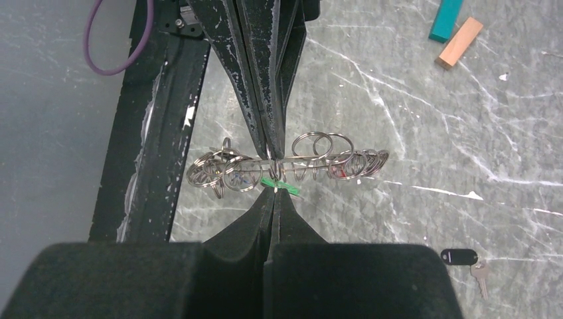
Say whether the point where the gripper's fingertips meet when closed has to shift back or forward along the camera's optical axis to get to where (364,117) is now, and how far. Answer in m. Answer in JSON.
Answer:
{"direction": "forward", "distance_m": 0.271}

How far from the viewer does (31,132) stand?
1.439ft

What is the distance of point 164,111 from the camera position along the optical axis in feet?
1.415

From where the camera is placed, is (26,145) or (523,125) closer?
(523,125)

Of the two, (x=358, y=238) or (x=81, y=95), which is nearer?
(x=358, y=238)

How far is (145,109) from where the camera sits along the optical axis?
43.0cm

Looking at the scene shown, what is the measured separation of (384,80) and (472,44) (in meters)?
0.140

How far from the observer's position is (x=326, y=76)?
42.7 centimetres

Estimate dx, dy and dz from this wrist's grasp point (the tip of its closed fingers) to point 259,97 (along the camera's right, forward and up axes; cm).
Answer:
(-0.6, -2.4, 4.5)

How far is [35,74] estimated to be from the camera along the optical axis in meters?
0.444

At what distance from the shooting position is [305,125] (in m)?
0.424

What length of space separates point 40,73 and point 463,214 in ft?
2.201

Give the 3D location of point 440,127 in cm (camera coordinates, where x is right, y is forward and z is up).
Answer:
(22.2, 41.4, 4.4)

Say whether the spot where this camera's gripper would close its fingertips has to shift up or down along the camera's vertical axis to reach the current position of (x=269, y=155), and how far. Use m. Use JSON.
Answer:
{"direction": "up", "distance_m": 0.020}

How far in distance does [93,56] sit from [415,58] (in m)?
0.489

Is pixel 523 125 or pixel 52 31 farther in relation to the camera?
pixel 52 31

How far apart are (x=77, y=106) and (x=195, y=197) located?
0.762ft

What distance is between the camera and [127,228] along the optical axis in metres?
0.422

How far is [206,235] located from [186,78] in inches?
9.32

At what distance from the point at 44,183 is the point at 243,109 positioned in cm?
46.6

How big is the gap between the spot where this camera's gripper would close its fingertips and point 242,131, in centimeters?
29.0

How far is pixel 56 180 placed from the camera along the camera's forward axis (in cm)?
43.2

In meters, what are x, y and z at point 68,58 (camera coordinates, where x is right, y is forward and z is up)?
(-0.340, 0.443, 0.155)

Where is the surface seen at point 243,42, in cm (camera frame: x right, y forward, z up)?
(-1.7, 11.7, 4.7)

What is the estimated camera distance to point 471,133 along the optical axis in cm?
41.2
